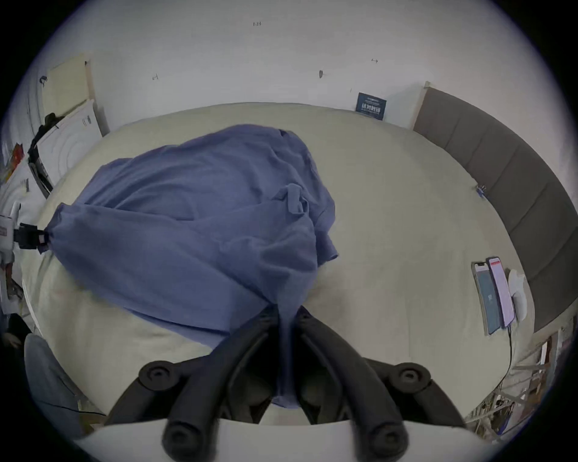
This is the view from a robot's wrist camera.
Distance of the spot at pixel (267, 104) relative to the spot at pixel (269, 165)? [centimeters]
66 cm.
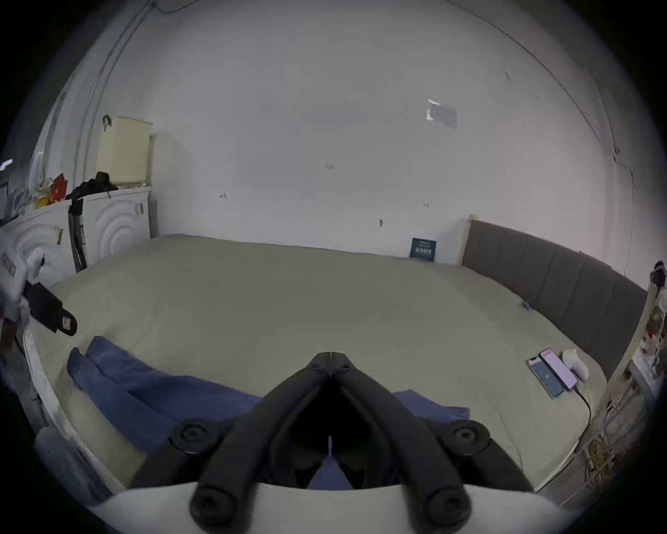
Distance of the spot at pixel (294, 127) relative to the spot at pixel (486, 380)? [centimeters]
134 cm.
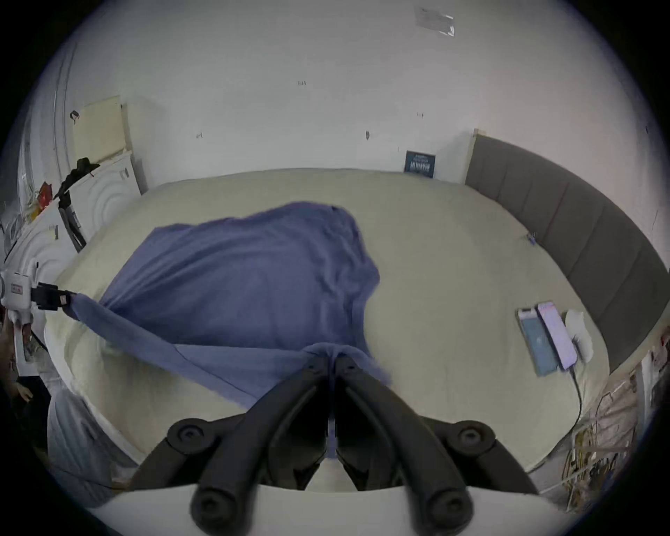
Distance of the spot at pixel (360, 169) relative to the spot at pixel (261, 170)? [centimeters]
54 cm.
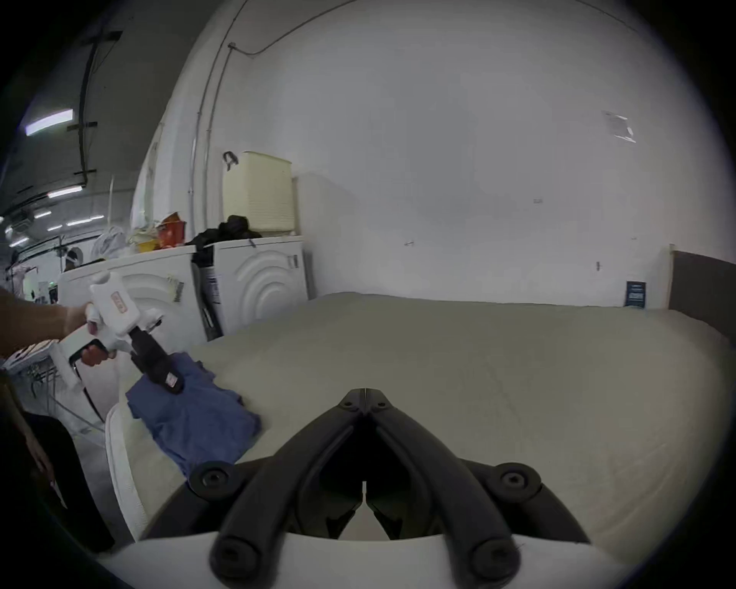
Distance of the spot at pixel (409, 435) relative to the spot at pixel (345, 330)? [centimeters]
62 cm.
